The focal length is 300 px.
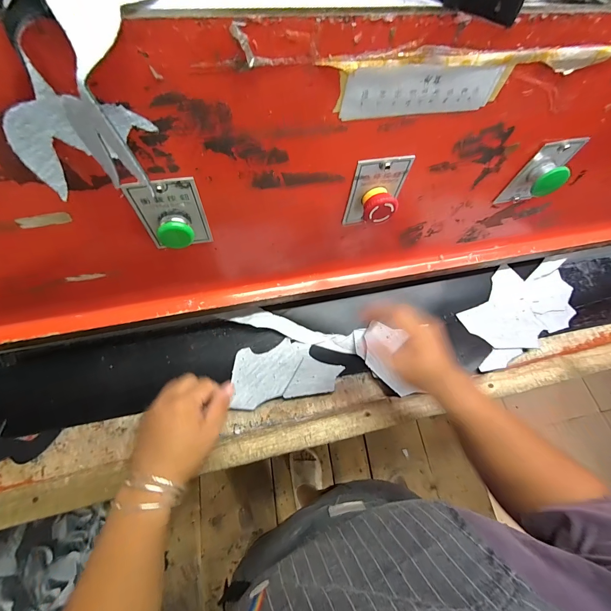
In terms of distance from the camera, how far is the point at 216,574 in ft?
3.366

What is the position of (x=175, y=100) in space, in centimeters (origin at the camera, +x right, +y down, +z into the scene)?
(-8.9, -14.1, 20.9)

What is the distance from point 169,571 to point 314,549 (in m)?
1.128

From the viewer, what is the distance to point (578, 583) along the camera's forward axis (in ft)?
0.615

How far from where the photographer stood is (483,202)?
402 millimetres

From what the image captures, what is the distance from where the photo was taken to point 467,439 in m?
0.353

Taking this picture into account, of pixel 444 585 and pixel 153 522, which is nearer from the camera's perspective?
pixel 444 585

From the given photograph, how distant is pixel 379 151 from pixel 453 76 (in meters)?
0.075

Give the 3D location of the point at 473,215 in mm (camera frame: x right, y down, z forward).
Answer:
(235, -127, 425)

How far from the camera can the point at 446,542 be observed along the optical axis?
0.223 meters

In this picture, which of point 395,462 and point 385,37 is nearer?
point 385,37

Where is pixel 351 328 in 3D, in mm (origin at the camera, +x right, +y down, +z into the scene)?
(79, 40, 521)

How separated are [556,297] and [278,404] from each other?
1.855 ft

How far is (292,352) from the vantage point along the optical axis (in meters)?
0.509

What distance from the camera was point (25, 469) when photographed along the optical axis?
40.5 cm

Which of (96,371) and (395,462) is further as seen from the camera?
(395,462)

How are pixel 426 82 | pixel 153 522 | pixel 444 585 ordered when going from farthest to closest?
1. pixel 153 522
2. pixel 426 82
3. pixel 444 585

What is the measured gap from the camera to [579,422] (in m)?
1.443

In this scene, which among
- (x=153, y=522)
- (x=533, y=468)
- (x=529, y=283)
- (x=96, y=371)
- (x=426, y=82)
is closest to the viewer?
(x=426, y=82)

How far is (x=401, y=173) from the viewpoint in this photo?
1.039 ft

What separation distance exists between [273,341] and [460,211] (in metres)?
0.341

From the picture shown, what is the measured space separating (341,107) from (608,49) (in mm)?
217

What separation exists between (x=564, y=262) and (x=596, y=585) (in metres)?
0.638
